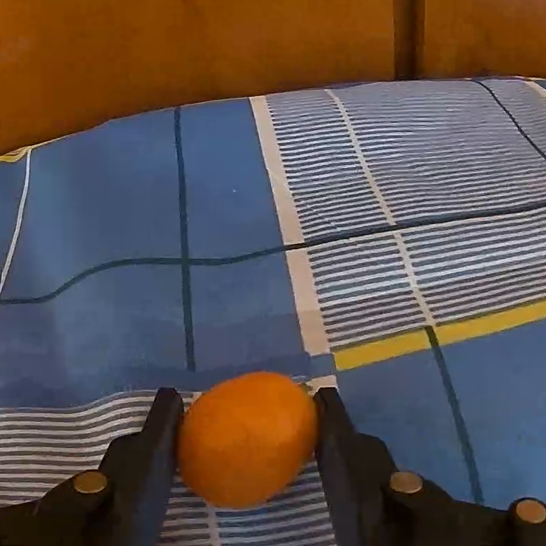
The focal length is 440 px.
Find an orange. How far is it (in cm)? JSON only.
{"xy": [245, 439], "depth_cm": 9.6}
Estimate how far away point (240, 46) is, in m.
0.215
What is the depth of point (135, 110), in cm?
23.8
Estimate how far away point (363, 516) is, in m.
0.070
